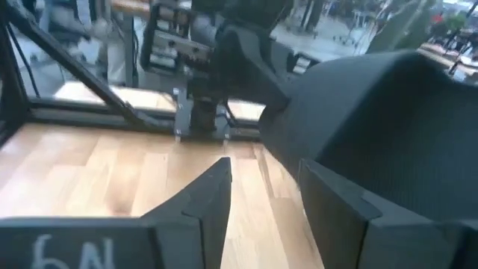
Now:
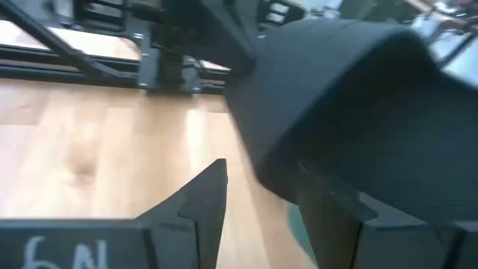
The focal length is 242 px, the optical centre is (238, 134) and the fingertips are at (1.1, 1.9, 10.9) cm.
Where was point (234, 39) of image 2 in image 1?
[270, 81]
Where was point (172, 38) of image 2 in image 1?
[215, 84]
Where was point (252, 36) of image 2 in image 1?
[284, 80]
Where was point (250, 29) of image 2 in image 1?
[282, 74]
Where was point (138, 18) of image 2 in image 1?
[186, 66]
